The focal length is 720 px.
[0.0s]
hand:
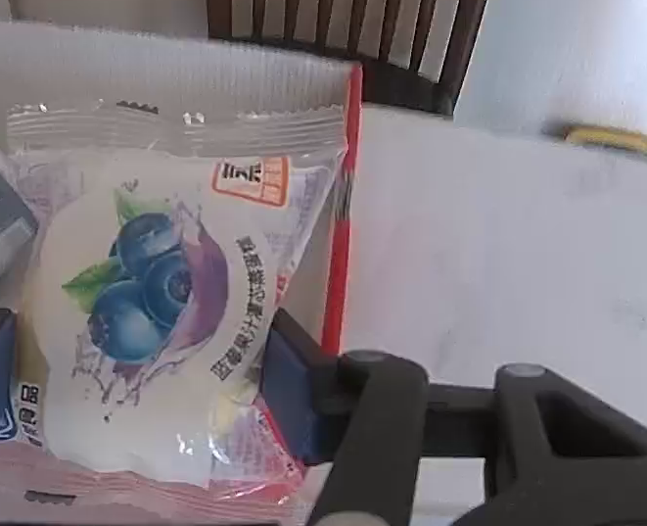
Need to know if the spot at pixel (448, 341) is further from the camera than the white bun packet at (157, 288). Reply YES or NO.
YES.

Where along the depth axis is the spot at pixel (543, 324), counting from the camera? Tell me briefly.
Roughly 43.7 cm.

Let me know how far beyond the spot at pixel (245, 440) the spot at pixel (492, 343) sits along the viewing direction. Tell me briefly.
Depth difference is 29.2 cm.

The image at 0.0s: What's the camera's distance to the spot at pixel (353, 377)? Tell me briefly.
That's 10.5 cm.

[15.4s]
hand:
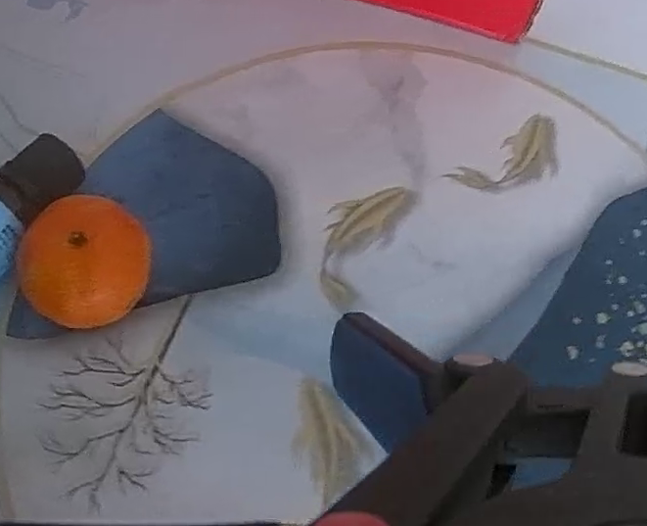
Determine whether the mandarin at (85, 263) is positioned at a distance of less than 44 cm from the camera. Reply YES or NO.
YES.

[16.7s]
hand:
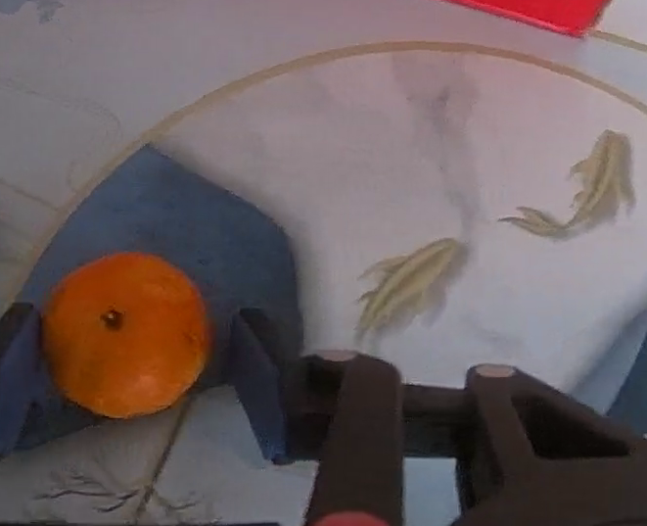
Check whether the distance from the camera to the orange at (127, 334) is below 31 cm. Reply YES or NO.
YES.

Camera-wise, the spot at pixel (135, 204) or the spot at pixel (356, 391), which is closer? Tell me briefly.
The closer one is the spot at pixel (356, 391).

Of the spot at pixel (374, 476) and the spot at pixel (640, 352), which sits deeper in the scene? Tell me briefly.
The spot at pixel (640, 352) sits farther back.

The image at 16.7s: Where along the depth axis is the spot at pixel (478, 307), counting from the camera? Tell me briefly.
The depth is 18.9 cm.

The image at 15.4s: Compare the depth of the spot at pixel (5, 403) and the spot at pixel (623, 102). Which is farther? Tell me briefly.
My answer is the spot at pixel (623, 102).

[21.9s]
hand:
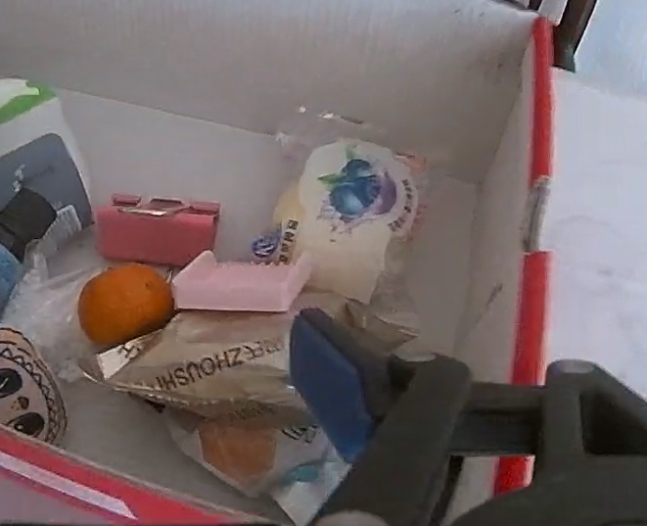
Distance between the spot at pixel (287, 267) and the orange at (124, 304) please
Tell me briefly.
6.1 cm or so.

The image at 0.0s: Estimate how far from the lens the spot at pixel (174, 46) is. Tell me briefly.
The depth is 39.5 cm.

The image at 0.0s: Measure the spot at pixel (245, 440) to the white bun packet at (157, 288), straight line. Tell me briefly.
They're about 3.3 cm apart.

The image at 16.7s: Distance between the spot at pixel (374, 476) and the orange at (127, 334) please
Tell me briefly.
Best guess: 7.0 cm.

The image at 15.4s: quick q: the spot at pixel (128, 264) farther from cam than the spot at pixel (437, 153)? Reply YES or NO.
NO.

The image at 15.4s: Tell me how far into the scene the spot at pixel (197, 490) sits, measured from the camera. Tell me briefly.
I'd estimate 18.6 cm.

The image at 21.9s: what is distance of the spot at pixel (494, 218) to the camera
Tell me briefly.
Close to 29.3 cm.

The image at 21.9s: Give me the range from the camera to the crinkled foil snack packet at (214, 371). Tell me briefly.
23.9 cm, roughly.

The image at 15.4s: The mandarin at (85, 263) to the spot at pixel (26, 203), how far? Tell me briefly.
Estimated: 3.1 cm.

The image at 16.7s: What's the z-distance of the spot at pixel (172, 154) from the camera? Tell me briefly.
Maybe 19.7 cm.

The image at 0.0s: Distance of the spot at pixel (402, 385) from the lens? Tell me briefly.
About 9.6 cm.

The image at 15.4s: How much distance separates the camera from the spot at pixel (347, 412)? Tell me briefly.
Around 20.2 cm.

